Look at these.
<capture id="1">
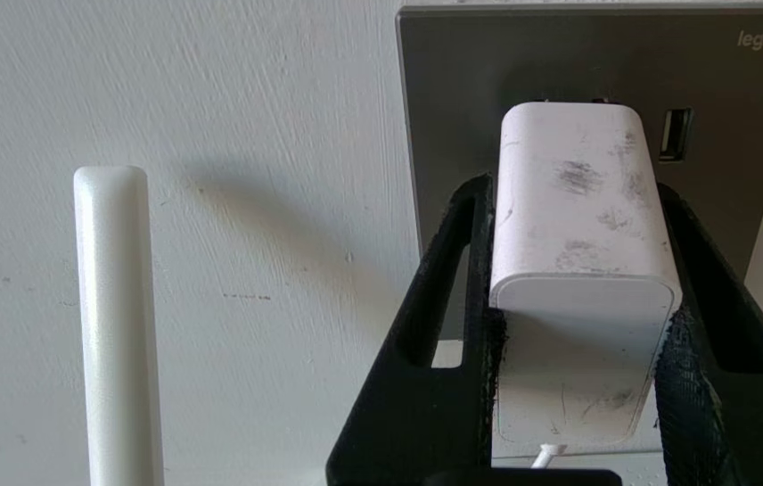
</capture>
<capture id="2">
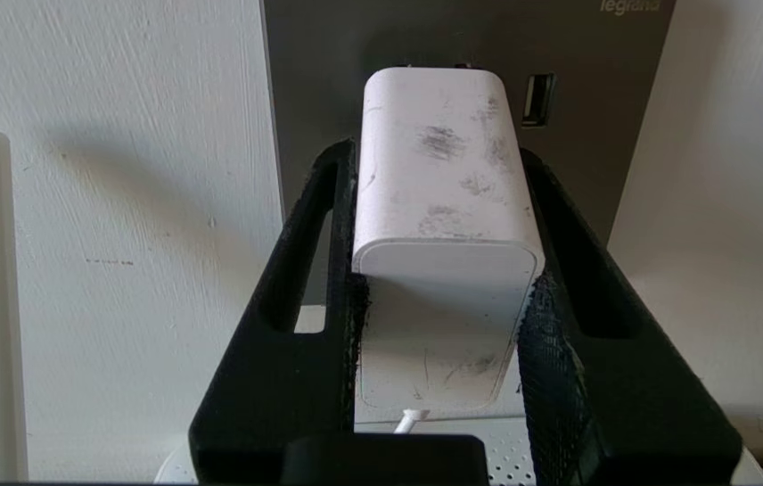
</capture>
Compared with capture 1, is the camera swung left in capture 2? no
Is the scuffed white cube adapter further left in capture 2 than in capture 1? yes
